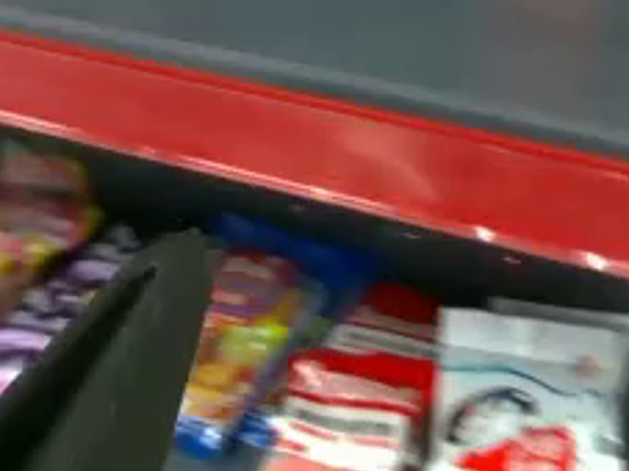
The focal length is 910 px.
<question>I'd like the distance from the camera to pixel column 441, row 181.
a. 24.5 cm b. 12.2 cm c. 34.8 cm d. 17.3 cm</question>
<answer>c</answer>
<question>I need to know which is nearer the camera, pixel column 303, row 392 or pixel column 314, row 261.
a. pixel column 303, row 392 b. pixel column 314, row 261</question>
<answer>a</answer>
<question>how far pixel column 441, row 181 from pixel column 234, row 295
a. 7.8 cm b. 51.9 cm c. 14.7 cm d. 27.6 cm</question>
<answer>b</answer>
